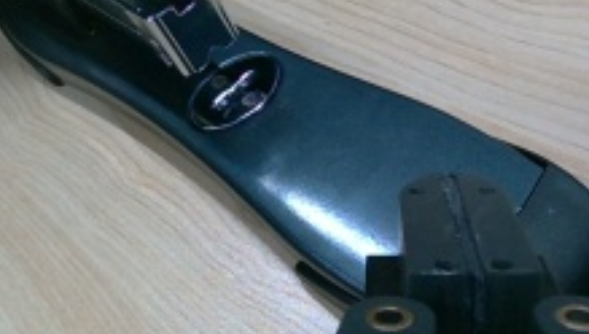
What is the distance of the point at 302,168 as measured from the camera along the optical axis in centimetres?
14.2

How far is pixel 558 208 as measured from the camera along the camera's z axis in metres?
0.094

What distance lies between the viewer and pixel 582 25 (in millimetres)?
161

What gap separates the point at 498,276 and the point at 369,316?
17mm

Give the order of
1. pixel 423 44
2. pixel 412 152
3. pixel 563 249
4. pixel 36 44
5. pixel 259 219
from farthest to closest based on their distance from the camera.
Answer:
pixel 36 44 → pixel 423 44 → pixel 259 219 → pixel 412 152 → pixel 563 249

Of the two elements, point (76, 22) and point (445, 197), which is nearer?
point (445, 197)

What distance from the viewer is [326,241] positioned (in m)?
0.110

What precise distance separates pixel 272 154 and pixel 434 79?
2.13 inches

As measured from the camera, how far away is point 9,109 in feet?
0.737

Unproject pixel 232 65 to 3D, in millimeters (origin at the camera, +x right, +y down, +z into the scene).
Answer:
(-16, -28, 166)

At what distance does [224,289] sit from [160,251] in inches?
0.96

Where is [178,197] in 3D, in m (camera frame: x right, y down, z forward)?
(-0.031, 0.009, 0.169)

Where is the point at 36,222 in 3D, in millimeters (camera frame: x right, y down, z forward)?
(-72, 16, 182)

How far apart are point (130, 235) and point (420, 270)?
110 millimetres

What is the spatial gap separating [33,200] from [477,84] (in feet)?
0.442

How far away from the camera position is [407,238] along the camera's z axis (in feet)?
0.270

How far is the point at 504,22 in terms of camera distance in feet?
0.564

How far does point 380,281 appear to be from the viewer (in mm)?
85

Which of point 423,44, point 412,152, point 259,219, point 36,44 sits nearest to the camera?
point 412,152

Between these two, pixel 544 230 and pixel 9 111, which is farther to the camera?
pixel 9 111

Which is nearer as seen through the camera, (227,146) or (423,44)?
(227,146)

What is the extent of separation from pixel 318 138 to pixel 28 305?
86mm

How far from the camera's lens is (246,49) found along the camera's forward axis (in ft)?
0.557
